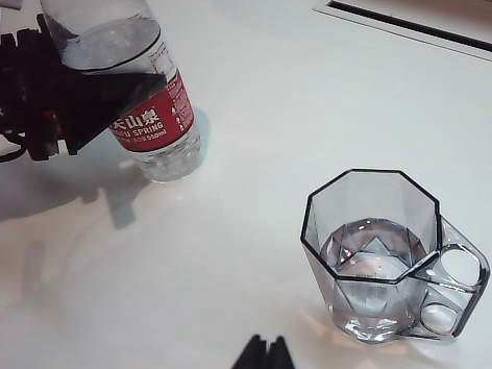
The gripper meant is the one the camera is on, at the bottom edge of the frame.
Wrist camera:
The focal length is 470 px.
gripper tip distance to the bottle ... 30 cm.
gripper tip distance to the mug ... 24 cm.
